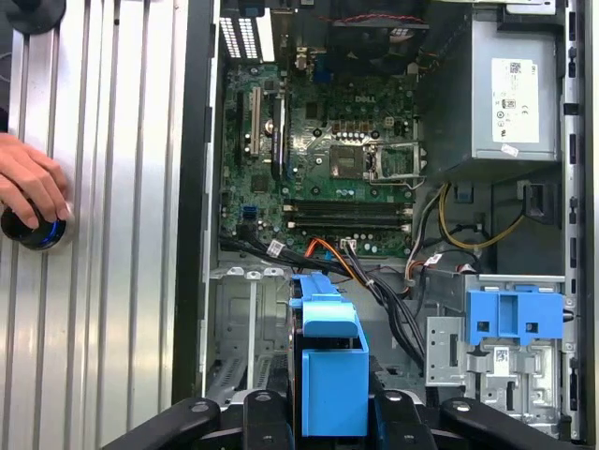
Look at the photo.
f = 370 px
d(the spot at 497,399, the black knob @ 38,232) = 52.0 cm
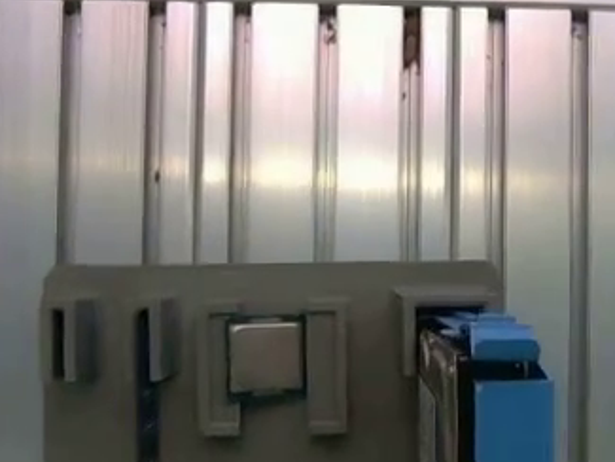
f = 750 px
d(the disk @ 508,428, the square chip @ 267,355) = 16.3 cm
